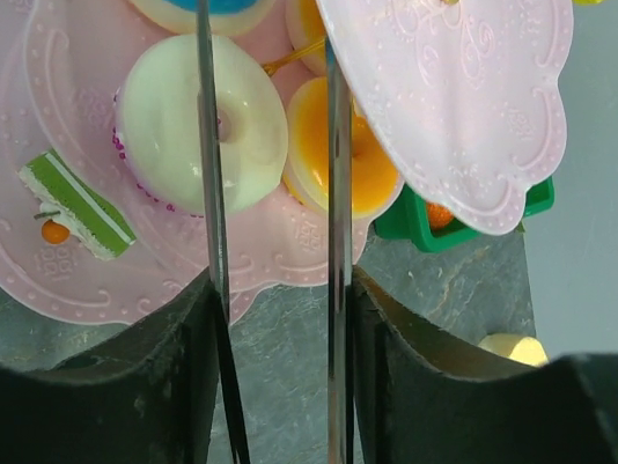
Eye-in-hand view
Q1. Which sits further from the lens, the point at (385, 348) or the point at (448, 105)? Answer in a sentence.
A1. The point at (448, 105) is further away.

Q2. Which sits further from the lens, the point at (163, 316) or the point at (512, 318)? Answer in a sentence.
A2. The point at (512, 318) is further away.

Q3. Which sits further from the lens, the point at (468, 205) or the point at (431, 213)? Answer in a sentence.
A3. The point at (431, 213) is further away.

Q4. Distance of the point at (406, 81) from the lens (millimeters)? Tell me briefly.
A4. Roughly 121 mm from the viewpoint.

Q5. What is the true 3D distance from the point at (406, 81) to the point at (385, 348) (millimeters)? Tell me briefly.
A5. 71 mm

